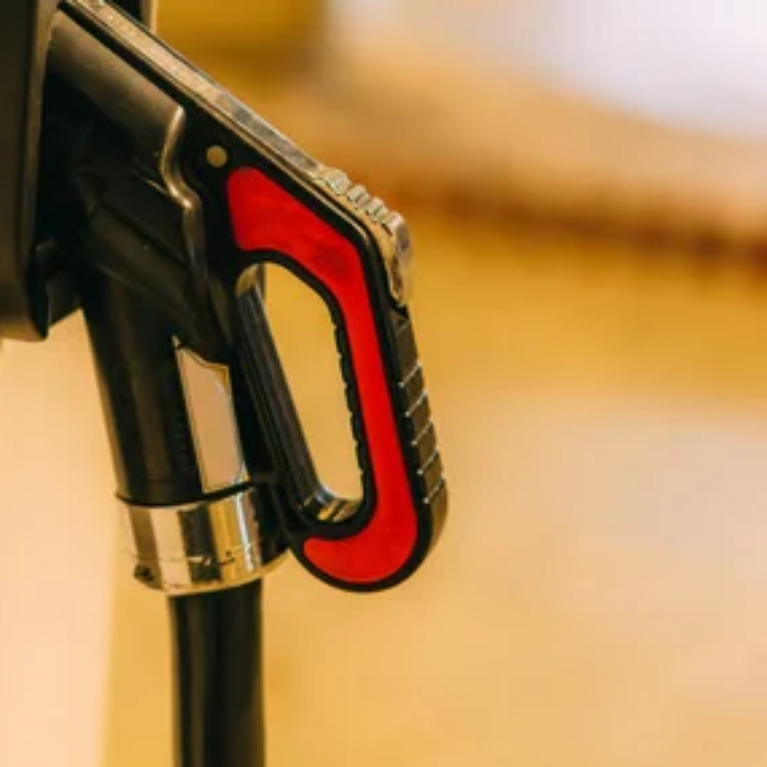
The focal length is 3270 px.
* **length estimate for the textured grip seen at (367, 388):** 15.8 centimetres.
